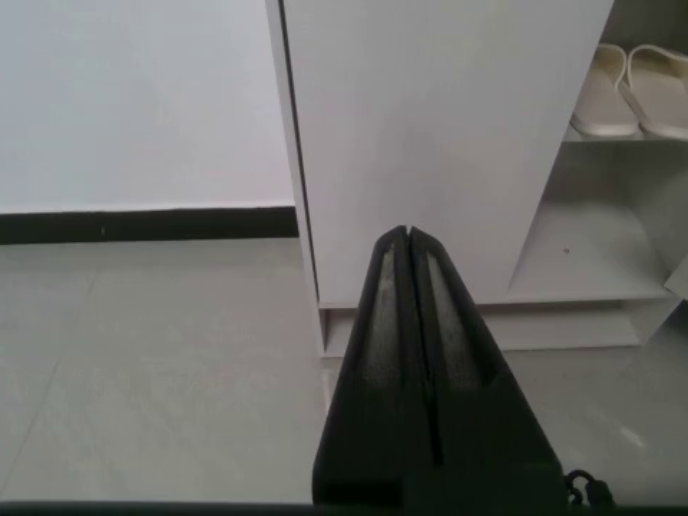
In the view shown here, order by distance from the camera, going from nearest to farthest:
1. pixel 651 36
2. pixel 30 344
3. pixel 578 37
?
pixel 578 37, pixel 651 36, pixel 30 344

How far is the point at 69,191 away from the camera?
0.635m

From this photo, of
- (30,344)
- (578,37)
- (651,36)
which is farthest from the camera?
(30,344)

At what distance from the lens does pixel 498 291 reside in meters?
0.476

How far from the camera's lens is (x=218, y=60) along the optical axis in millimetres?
515

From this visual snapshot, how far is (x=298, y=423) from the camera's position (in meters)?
0.535

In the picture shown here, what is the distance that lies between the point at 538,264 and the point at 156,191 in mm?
494

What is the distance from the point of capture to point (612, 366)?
0.578 metres

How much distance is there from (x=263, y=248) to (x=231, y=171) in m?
0.122

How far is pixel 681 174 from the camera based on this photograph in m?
0.469

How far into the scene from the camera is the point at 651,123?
1.288ft

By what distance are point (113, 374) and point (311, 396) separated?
24.2 cm

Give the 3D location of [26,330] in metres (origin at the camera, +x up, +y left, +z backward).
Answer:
(-0.093, 0.407, -0.613)

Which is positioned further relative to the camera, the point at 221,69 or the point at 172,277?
the point at 172,277

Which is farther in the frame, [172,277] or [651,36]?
[172,277]

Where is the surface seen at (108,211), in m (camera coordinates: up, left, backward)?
(0.064, 0.323, -0.654)

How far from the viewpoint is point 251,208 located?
0.651m

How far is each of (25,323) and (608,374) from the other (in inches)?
29.61

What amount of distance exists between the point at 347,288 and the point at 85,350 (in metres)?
0.363

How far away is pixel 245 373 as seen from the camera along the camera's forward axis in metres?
0.572

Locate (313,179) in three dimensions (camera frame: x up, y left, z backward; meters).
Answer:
(0.060, 0.024, -0.362)

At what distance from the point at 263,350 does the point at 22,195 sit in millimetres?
386
